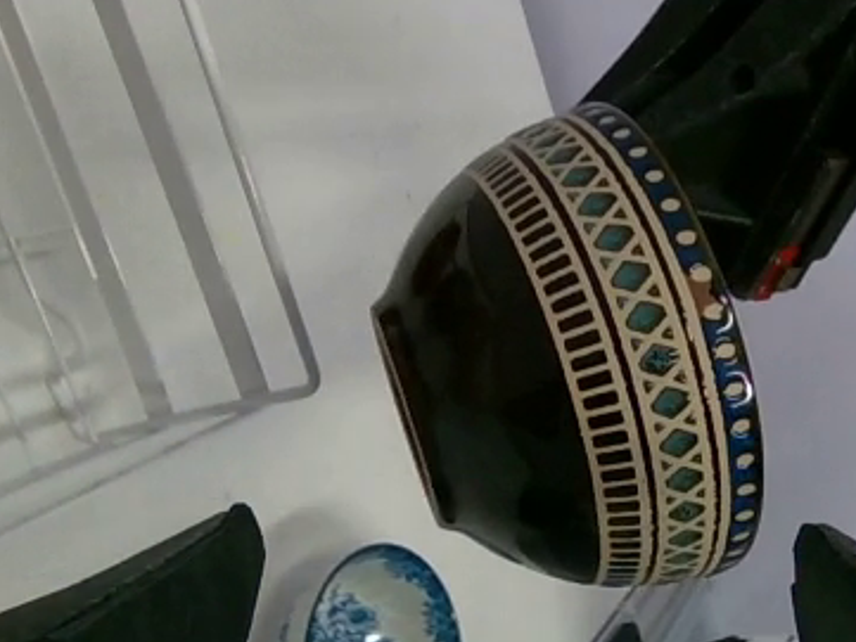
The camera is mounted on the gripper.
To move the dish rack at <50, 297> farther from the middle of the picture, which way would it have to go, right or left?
left
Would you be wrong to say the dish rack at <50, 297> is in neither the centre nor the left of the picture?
yes
